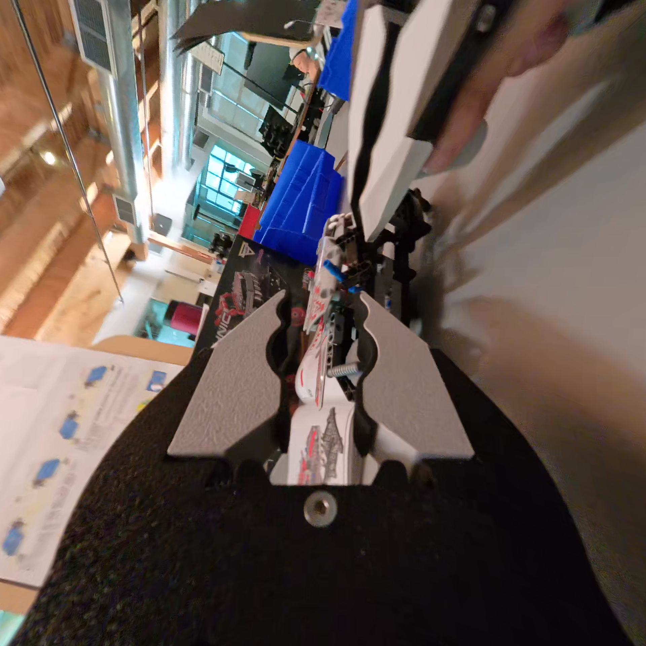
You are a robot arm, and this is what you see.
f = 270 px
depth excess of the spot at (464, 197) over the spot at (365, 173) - 42 mm.
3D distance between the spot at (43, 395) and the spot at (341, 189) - 586 mm.
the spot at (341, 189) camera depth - 498 mm.
